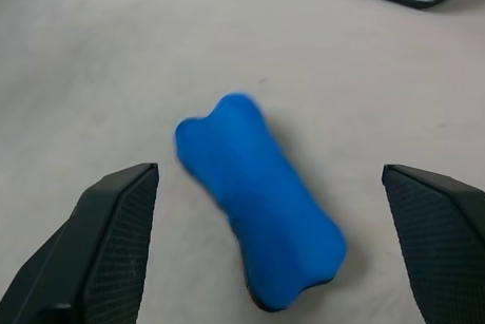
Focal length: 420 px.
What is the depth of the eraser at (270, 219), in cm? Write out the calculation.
True span: about 6.9 cm
Endpoints: (208, 114), (310, 286)
Span in the image = sqrt((310 - 208)^2 + (286 - 114)^2) = 200 px
Distance from the camera = focal length * true span / span in the image = 420 * 6.9 / 200 = 14.5 cm
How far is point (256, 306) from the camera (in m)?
0.139
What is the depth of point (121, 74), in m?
0.179
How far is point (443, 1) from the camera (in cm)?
20.3
